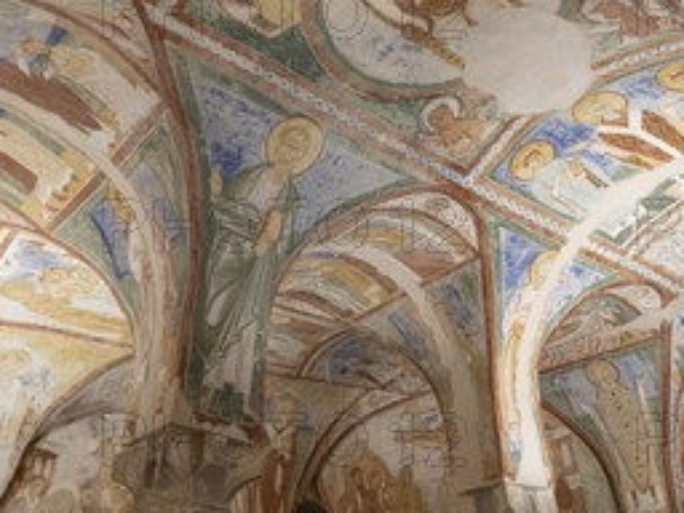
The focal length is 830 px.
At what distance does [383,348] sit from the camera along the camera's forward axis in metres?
13.0

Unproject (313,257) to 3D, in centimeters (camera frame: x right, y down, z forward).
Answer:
(-34, -2, 1037)

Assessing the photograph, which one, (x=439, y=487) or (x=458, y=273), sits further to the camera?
(x=439, y=487)

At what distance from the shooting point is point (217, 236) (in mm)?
7592

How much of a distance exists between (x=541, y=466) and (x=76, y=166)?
5852mm

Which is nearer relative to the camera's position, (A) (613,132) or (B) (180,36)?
(B) (180,36)

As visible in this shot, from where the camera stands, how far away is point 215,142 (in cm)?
741

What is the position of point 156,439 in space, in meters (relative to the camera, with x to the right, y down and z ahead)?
(-1.48, 1.43, 6.91)

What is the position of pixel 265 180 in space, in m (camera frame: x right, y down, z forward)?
(-0.71, -0.74, 7.78)

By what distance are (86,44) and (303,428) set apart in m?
9.06

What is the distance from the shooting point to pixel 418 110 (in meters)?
7.74

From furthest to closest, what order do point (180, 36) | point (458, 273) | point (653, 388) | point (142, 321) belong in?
point (653, 388) > point (458, 273) > point (142, 321) > point (180, 36)

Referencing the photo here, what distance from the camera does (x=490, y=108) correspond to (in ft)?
25.4

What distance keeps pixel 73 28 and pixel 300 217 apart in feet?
9.08

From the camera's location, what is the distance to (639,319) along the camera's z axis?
1171 centimetres

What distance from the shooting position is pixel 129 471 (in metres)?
6.83

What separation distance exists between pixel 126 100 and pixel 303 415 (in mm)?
8261

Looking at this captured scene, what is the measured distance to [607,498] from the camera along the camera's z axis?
13502mm

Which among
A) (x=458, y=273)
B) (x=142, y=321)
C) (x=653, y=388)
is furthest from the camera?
(x=653, y=388)

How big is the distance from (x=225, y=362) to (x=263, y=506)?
7.20 m

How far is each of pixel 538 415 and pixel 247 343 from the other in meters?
3.77

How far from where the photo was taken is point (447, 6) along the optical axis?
261 inches
